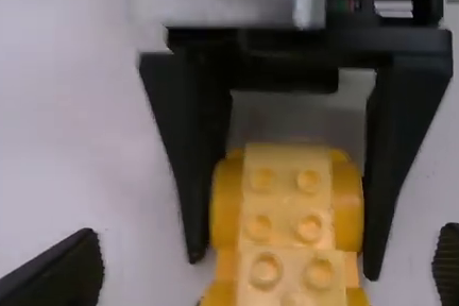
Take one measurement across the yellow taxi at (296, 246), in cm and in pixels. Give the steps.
Physical size ≈ 5.1 cm
Edges: (213, 246), (361, 246)
Size in pixels = 361 − 213 = 148 px
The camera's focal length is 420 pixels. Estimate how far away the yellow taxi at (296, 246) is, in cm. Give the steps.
Distance = focal length × physical size / size in pixels = 420 × 5.1 / 148 = 14.5 cm
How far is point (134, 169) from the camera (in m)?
0.188
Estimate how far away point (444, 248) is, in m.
0.090
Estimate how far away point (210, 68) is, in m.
0.160
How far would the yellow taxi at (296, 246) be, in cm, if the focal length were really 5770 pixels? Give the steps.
Distance = focal length × physical size / size in pixels = 5770 × 5.1 / 148 = 198.8 cm
